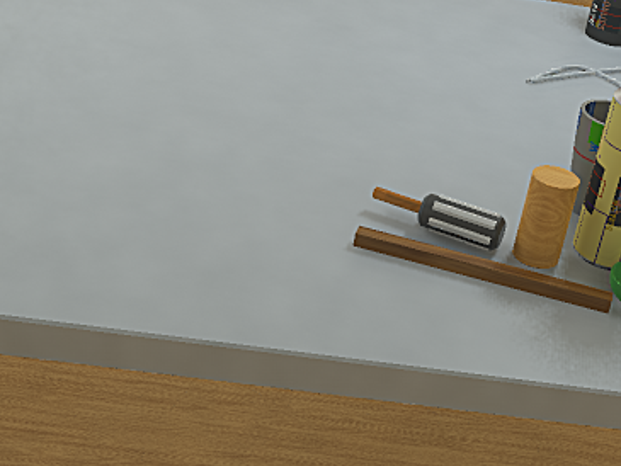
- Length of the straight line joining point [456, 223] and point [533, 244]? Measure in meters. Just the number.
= 0.06
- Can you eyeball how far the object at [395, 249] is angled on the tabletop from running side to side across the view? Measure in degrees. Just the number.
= 16
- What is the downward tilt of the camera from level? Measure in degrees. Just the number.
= 30
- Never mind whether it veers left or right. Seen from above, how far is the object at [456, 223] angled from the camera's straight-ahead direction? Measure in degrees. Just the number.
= 70
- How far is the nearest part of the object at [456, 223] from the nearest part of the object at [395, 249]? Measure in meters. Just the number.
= 0.02
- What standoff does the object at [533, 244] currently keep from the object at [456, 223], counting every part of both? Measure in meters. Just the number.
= 0.01
